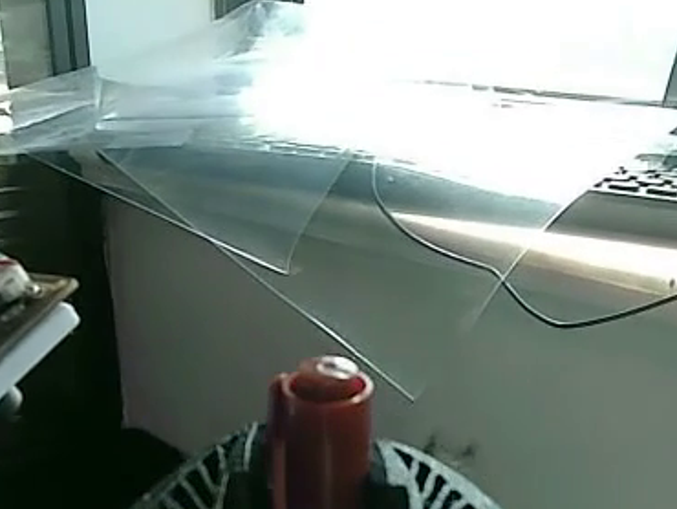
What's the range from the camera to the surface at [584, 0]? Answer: 75.6 cm
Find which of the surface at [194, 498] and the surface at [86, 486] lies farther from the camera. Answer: the surface at [86, 486]
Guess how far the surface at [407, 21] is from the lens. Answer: 87.0 cm
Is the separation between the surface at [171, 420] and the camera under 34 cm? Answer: no
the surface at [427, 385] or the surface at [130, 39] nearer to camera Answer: the surface at [427, 385]
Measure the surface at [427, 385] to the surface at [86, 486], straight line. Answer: 38.6 cm
